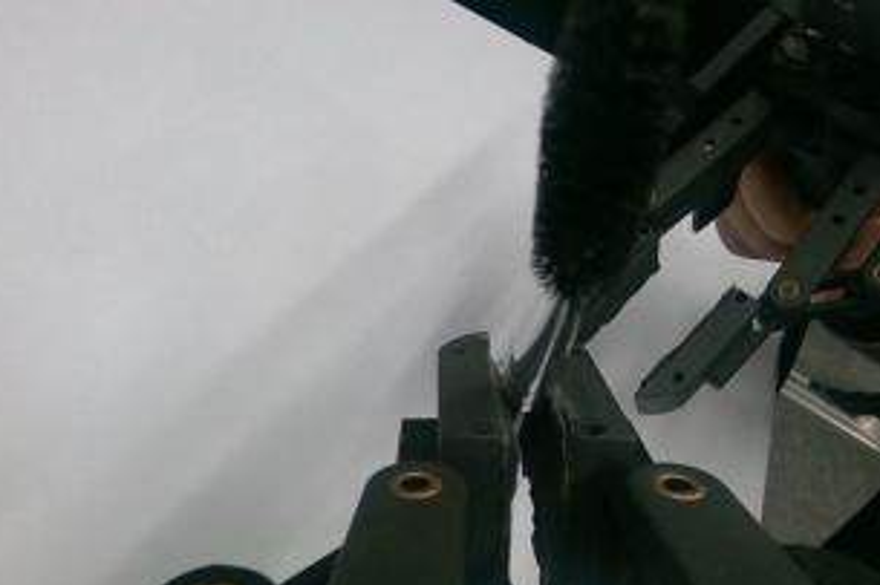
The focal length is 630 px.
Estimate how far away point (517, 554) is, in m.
0.244
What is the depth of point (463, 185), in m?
0.355
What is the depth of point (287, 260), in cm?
28.0
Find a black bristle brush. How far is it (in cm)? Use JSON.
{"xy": [616, 99], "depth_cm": 6.3}
